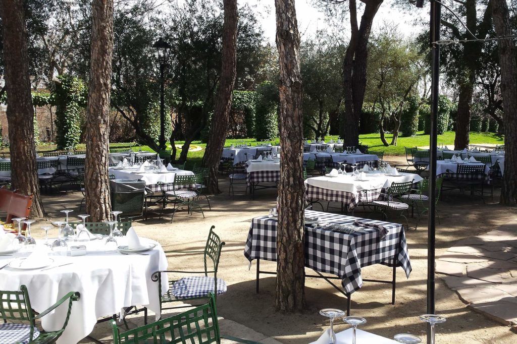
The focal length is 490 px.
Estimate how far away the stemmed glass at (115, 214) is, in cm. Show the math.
Endpoints: (116, 210), (117, 236)
Real size ≈ 22.3 cm
Size in the image = √((117 - 116)² + (236 - 210)²) = 26 px
Distance from the camera = focal length × real size / size in the image = 490 × 22.3 / 26 = 420.3 cm
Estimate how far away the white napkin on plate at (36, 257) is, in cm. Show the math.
Endpoints: (21, 263), (51, 263)
Real size ≈ 21.5 cm
Size in the image = 51 - 21 = 30 px
Distance from the camera = focal length × real size / size in the image = 490 × 21.5 / 30 = 351.2 cm
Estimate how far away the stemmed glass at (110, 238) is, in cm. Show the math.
Endpoints: (111, 220), (111, 247)
Real size ≈ 22.2 cm
Size in the image = 247 - 220 = 27 px
Distance from the camera = focal length × real size / size in the image = 490 × 22.2 / 27 = 402.9 cm
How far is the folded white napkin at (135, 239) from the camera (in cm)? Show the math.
Endpoints: (130, 227), (138, 249)
Real size ≈ 19.2 cm
Size in the image = √((138 - 130)² + (249 - 227)²) = 23 px
Distance from the camera = focal length × real size / size in the image = 490 × 19.2 / 23 = 409.0 cm
